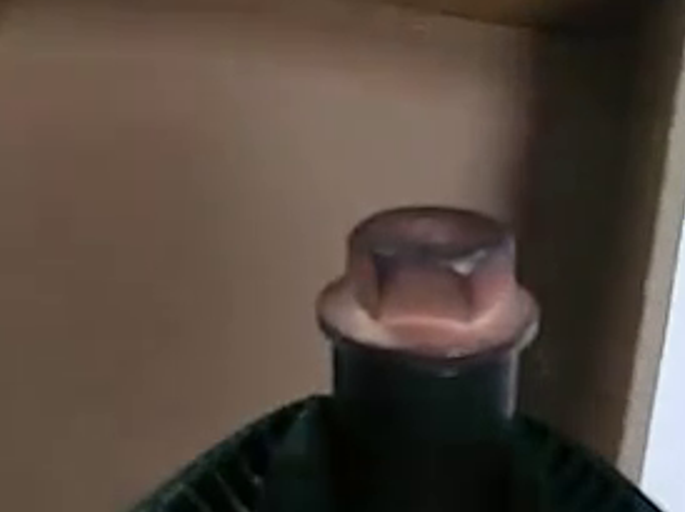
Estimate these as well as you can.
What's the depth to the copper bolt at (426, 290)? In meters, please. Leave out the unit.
0.115
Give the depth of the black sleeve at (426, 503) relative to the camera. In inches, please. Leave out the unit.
4.8
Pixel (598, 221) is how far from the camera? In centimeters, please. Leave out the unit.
22.6
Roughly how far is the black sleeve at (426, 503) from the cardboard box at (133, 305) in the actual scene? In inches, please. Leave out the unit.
4.9
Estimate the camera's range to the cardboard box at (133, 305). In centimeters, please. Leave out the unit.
23.5
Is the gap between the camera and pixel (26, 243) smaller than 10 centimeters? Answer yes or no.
No
